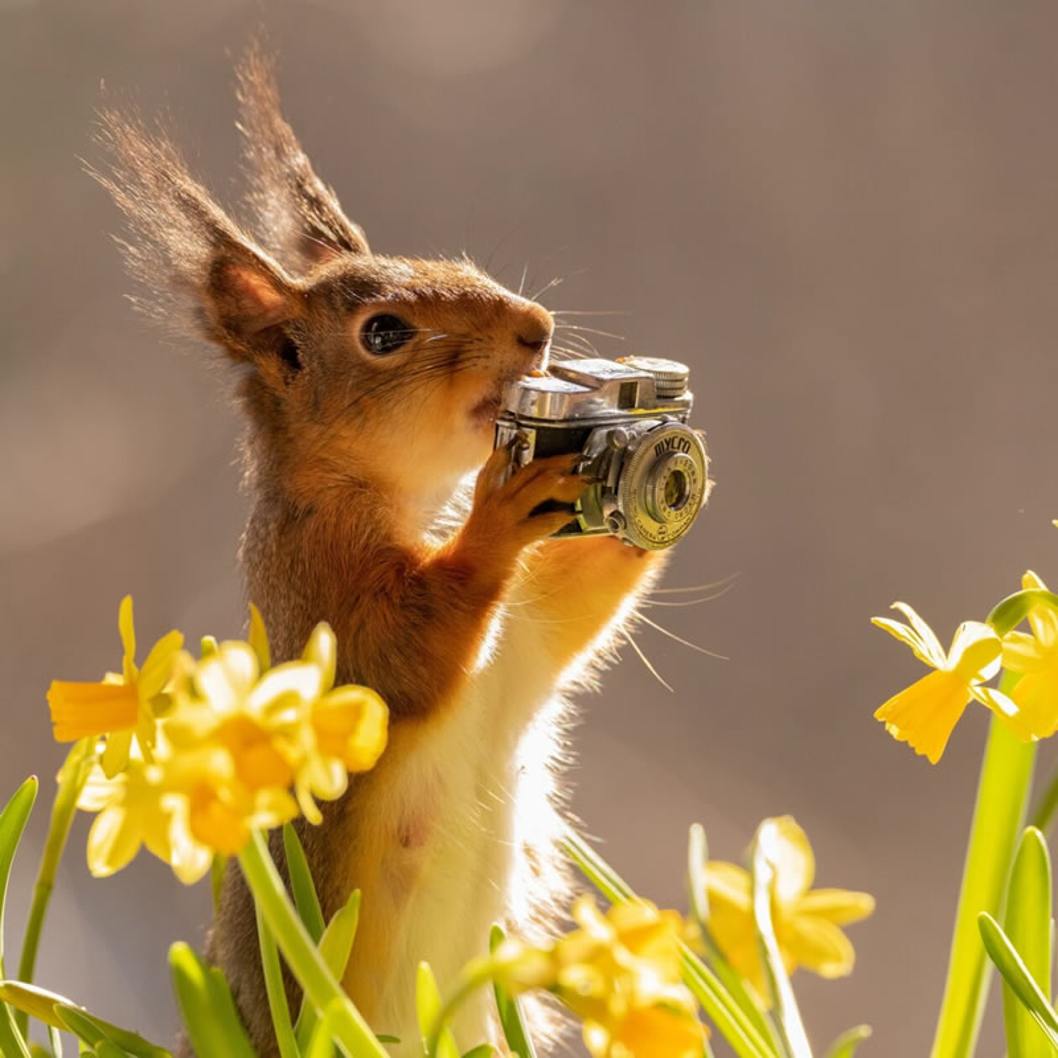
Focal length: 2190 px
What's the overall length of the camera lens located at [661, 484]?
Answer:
2.3 cm
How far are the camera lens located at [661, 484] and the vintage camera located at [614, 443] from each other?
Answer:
1.3 cm
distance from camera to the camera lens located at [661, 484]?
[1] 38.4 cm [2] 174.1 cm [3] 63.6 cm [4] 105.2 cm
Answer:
1
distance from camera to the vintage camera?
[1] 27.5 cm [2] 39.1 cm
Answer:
2
